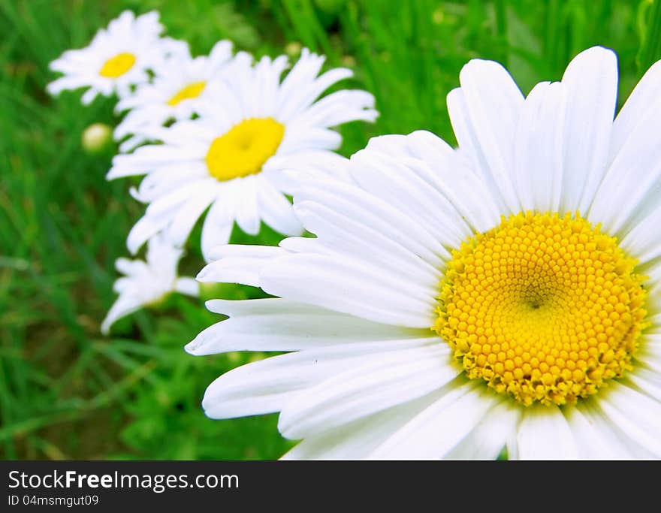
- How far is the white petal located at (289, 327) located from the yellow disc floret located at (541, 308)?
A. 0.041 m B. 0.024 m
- B
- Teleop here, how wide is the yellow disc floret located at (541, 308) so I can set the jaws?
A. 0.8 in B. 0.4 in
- A
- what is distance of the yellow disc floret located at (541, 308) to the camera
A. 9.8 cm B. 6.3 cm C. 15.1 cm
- A
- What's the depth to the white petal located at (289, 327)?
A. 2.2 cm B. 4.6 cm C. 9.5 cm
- C
